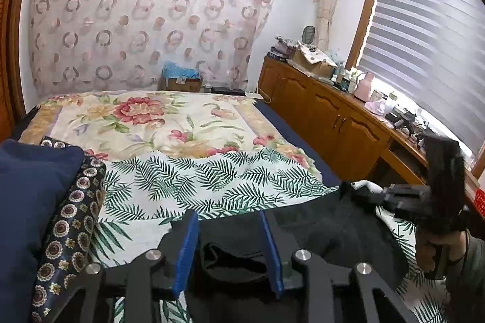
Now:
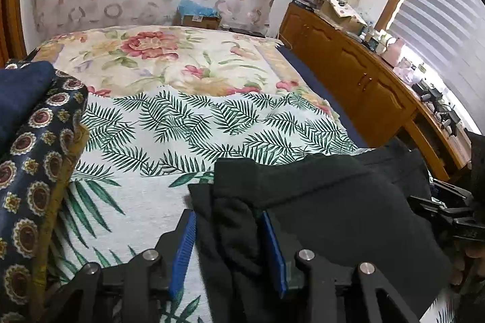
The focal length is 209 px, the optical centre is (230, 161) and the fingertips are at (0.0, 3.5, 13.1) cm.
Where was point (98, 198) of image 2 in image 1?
[115, 231]
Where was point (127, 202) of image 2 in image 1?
[133, 234]
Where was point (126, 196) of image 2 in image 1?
[133, 230]
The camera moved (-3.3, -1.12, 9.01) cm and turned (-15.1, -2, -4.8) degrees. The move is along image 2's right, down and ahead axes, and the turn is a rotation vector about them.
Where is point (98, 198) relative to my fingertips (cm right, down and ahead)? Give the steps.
Same point in image 1: (115, 231)
Lens distortion: too large to triangulate
Estimated depth ≈ 11.3 cm
Right of the camera ≈ -8.5 cm
Down from the camera ≈ 2.4 cm
From the fingertips = (right, down, depth) − fingertips = (-8.5, 2.4, 11.3) − (0.0, 3.5, 13.1) = (-8.5, -1.1, -1.8) cm
Would closing now pinch that exact spot? no
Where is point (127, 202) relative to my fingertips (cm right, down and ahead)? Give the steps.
Same point in image 1: (133, 234)
Lens distortion: too large to triangulate
Estimated depth ≈ 11.8 cm
Right of the camera ≈ -6.5 cm
Down from the camera ≈ 2.6 cm
From the fingertips = (right, down, depth) − fingertips = (-6.5, 2.6, 11.8) − (0.0, 3.5, 13.1) = (-6.5, -0.9, -1.3) cm
Would closing now pinch that exact spot? no
